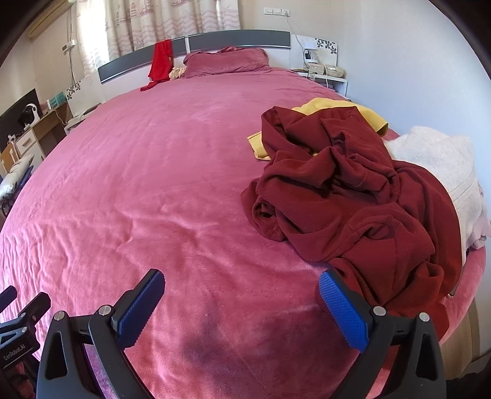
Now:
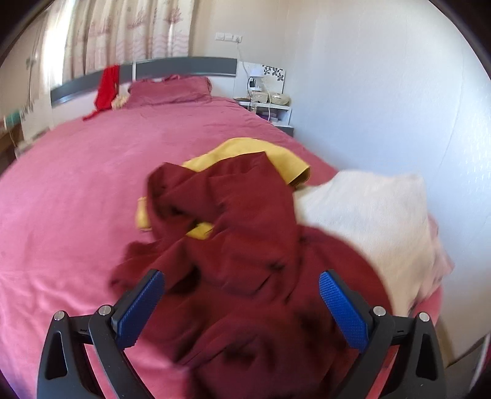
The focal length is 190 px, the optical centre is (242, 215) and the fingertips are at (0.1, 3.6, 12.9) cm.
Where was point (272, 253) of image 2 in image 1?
[384, 167]
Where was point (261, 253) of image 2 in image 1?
[378, 165]
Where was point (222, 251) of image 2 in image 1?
[354, 160]
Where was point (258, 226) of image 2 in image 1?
[370, 151]
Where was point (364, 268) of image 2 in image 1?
[440, 187]
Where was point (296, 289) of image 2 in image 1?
[401, 195]
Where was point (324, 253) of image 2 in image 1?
[414, 173]
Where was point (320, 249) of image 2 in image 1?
[411, 171]
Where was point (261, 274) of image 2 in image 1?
[382, 178]
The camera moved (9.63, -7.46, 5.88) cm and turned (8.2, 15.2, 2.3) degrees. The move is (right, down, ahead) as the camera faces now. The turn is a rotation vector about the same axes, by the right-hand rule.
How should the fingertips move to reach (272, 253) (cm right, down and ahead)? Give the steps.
Same point in image 1: (384, 167)
Lens distortion: too large to triangulate
Estimated depth ~ 18.2 cm
Right of the camera ~ 3.0 cm
Down from the camera ~ 3.8 cm
From the fingertips = (right, down, depth) - fingertips = (3.0, 3.8, 18.2) - (0.1, 3.6, 12.9) = (2.9, 0.2, 5.3) cm
Would closing now pinch that exact spot? no
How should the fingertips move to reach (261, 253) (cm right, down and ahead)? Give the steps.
Same point in image 1: (378, 165)
Lens distortion: too large to triangulate
Estimated depth ~ 18.2 cm
Right of the camera = (x - centre x) * depth / focal length = (261 - 242) * 18.2 / 190 = 1.8 cm
Down from the camera = (y - centre y) * depth / focal length = (253 - 215) * 18.2 / 190 = 3.6 cm
From the fingertips = (right, down, depth) - fingertips = (1.8, 3.6, 18.2) - (0.1, 3.6, 12.9) = (1.7, 0.0, 5.3) cm
Would closing now pinch that exact spot? no
